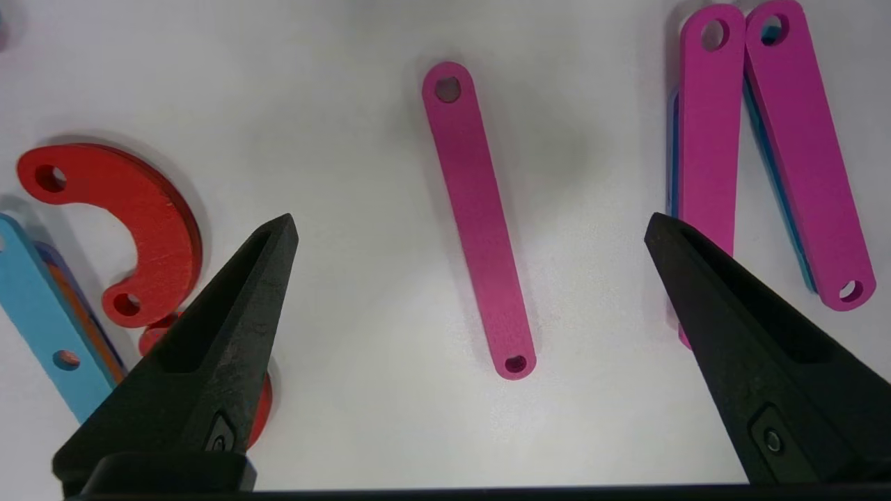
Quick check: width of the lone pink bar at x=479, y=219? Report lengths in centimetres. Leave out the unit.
1.8
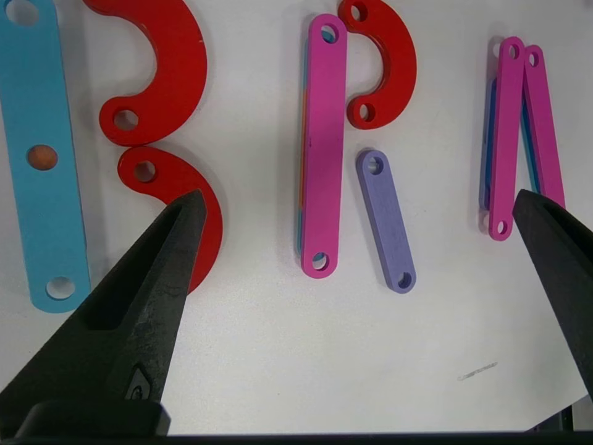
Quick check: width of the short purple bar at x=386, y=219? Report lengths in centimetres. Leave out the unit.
2.0
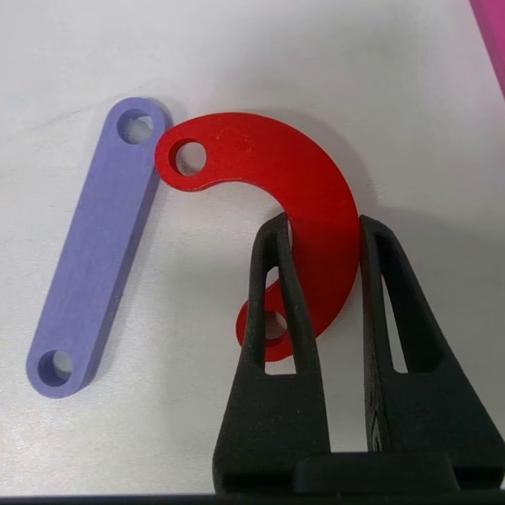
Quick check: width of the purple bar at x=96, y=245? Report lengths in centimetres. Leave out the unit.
2.0
